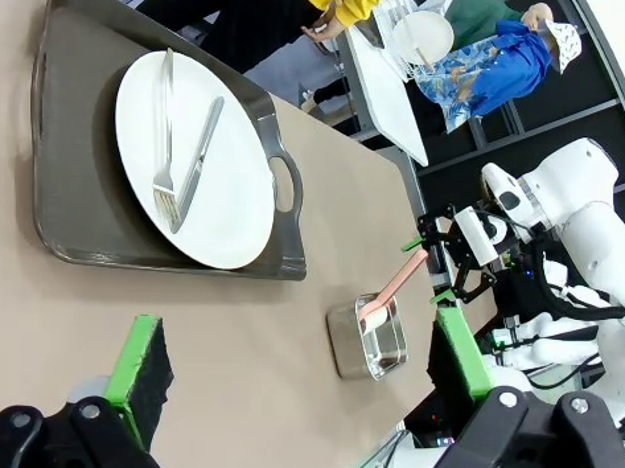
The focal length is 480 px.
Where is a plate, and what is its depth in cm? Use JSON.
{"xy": [227, 226], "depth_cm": 53.1}
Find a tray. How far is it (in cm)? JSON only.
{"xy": [91, 222], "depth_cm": 38.5}
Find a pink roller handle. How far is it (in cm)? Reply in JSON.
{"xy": [374, 306], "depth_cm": 70.5}
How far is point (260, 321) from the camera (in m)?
0.55
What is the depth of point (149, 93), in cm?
48.1
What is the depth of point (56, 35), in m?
0.41
